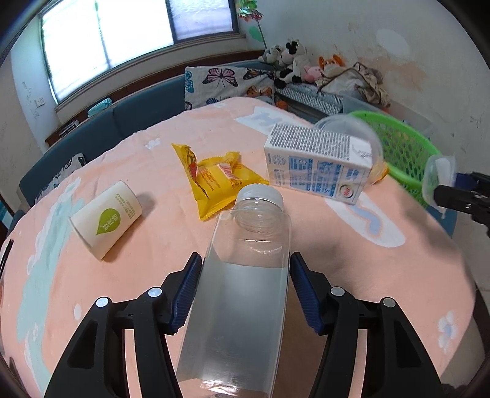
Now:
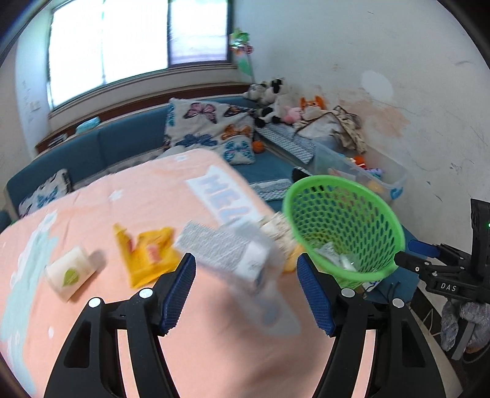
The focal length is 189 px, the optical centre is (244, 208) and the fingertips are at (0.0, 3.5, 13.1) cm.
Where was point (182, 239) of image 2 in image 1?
[273, 139]
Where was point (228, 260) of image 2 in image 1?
[336, 152]
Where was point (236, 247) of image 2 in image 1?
[338, 141]
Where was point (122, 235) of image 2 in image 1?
[186, 152]
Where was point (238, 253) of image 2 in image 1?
[342, 145]
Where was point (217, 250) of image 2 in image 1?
[320, 145]
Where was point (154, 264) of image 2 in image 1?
[233, 181]
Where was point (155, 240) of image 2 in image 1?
[223, 161]
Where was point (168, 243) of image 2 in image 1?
[238, 165]
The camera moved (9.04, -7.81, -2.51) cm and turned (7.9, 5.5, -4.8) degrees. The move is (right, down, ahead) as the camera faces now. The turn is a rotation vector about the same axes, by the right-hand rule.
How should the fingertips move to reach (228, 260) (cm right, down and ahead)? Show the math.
Same point in image 1: (336, 152)
Lens distortion: too large to triangulate
Depth by eye ~ 19.1 cm
Right of the camera ~ -1.7 cm
Down from the camera ~ 5.5 cm
Offset = (right, down, depth) - fingertips = (-1.7, 5.5, 19.1) - (0.0, 3.5, 13.1) = (-1.7, 2.0, 6.0) cm
Between the fingers? no
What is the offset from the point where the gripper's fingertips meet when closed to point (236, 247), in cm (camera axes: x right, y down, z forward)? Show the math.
Same point in image 1: (338, 141)
Lens distortion: too large to triangulate
Depth by eye ~ 20.0 cm
Right of the camera ~ -0.9 cm
Down from the camera ~ 4.3 cm
Offset = (right, down, depth) - fingertips = (-0.9, 4.3, 20.0) - (0.0, 3.5, 13.1) = (-0.9, 0.8, 6.9) cm
Between the fingers? no
